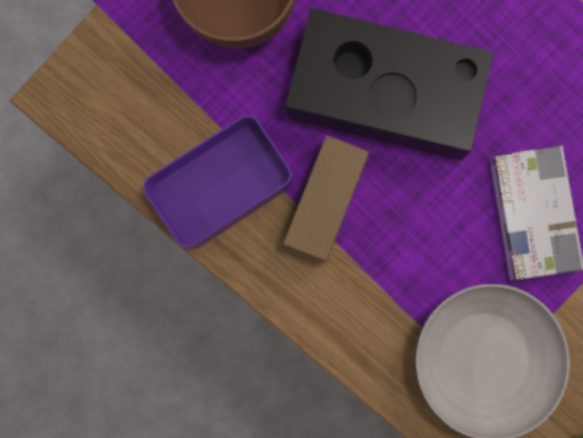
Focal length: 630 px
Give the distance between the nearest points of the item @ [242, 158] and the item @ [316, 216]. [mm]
15 mm.

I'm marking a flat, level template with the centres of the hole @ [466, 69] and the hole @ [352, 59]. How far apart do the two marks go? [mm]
95 mm.

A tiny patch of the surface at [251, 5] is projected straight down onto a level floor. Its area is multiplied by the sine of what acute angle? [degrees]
90 deg.

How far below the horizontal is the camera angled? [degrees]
83 deg.

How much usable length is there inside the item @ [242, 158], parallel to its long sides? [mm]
110 mm.

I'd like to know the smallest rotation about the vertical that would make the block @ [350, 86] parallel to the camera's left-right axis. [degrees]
14 deg.

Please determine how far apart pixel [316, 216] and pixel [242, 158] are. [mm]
92 mm.

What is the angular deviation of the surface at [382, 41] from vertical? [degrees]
90 deg.

